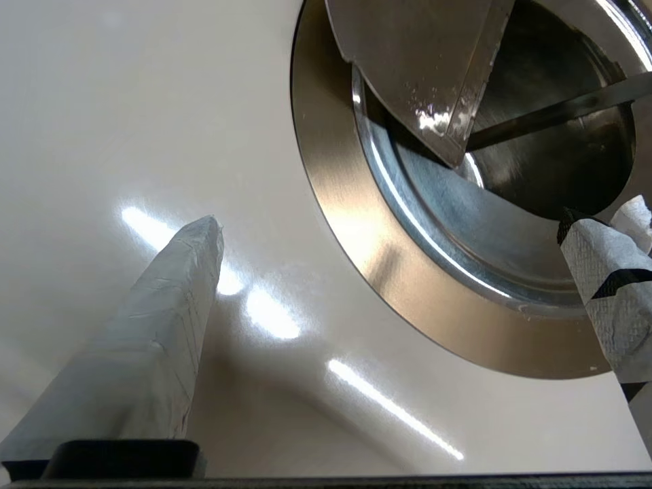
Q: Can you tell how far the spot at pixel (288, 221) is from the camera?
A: approx. 0.216 metres
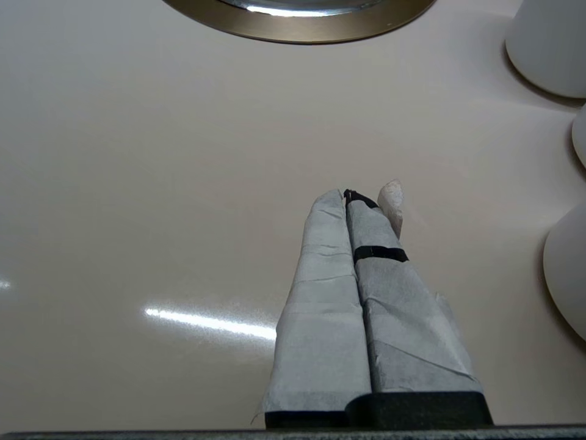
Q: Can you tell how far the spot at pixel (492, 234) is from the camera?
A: approx. 0.234 metres
